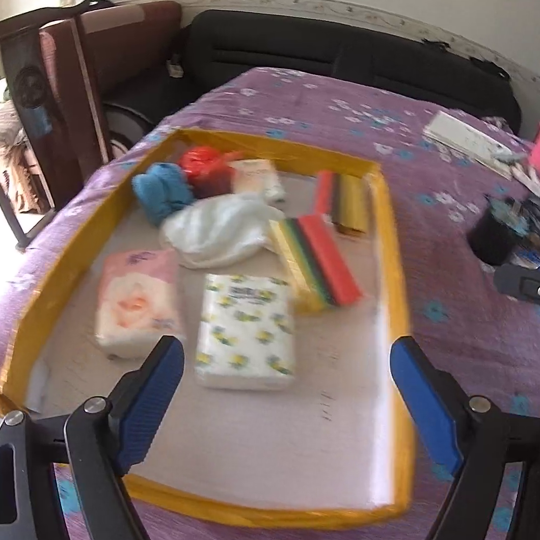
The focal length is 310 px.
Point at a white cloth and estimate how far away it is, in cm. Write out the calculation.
Position in the image: (219, 231)
Opposite edges: (161, 244), (283, 217)
Size in pixels = sqrt((283 - 161)^2 + (244 - 217)^2) = 125 px
Actual size ≈ 10.1 cm
Distance = focal length * actual size / size in pixels = 310 * 10.1 / 125 = 25.0 cm
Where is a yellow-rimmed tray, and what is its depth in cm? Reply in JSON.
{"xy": [64, 286], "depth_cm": 17.9}
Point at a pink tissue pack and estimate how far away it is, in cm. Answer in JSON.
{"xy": [137, 299], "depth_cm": 17.9}
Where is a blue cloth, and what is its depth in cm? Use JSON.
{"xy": [163, 191], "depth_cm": 24.2}
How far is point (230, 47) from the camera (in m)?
1.321
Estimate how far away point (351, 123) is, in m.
0.490
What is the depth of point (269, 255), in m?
0.253
